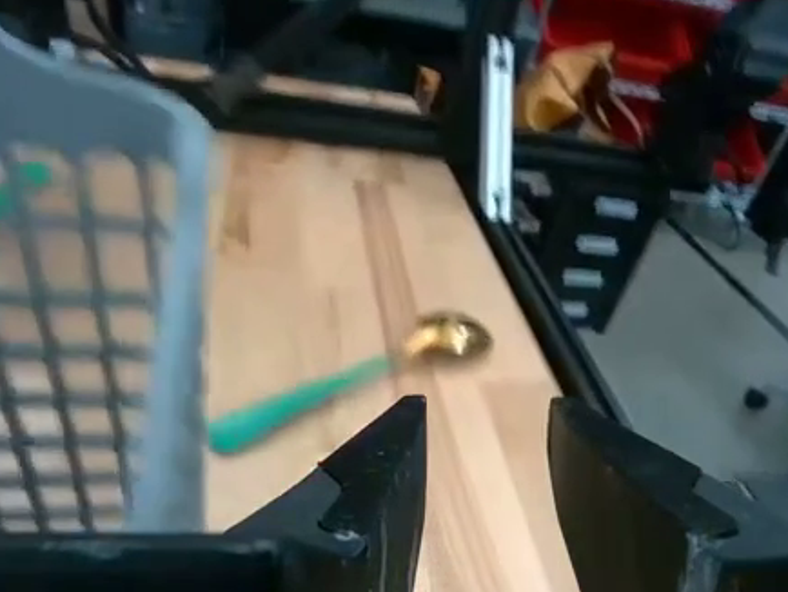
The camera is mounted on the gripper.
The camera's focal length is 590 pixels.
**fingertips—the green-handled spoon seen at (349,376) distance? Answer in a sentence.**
Right now, the green-handled spoon seen at (349,376) is 0.179 metres from the gripper tips.

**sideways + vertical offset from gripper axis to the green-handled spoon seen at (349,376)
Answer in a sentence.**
To line the gripper up with the green-handled spoon seen at (349,376) in its own frame, it should move 0.043 metres to the left and 0.067 metres down.

